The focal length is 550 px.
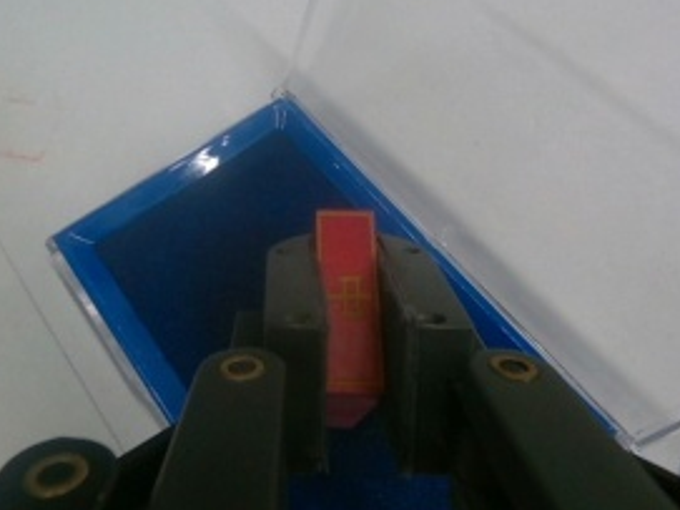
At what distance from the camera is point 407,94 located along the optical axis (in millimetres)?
194

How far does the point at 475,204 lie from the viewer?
17.6 centimetres

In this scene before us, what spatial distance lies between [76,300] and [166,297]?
0.04 m

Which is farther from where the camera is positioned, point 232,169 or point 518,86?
point 518,86

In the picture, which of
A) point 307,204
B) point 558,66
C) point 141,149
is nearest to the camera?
point 307,204

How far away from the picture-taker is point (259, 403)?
6.3 cm

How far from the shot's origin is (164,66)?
0.641ft

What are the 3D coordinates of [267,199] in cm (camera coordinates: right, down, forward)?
(-2.1, -1.6, 15.6)

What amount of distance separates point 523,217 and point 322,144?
0.07m

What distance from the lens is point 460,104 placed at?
193 mm

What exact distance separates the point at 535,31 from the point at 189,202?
146 mm

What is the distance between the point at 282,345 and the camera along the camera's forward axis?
75 millimetres

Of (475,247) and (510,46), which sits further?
(510,46)

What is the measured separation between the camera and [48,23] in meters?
0.20

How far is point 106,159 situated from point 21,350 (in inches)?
2.64

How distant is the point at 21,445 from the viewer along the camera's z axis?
5.43 inches

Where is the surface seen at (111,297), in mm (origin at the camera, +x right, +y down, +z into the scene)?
(-61, 11, 140)
